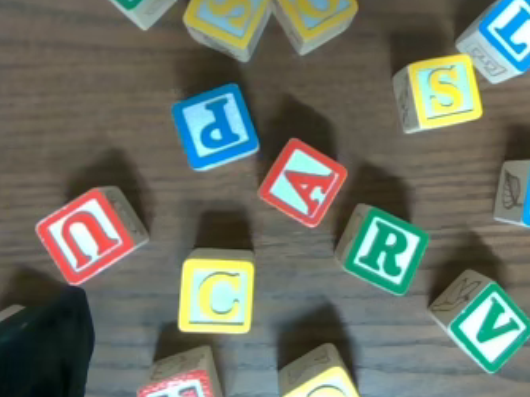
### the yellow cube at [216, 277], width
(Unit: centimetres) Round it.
3

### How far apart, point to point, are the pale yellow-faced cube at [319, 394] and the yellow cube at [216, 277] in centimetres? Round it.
7

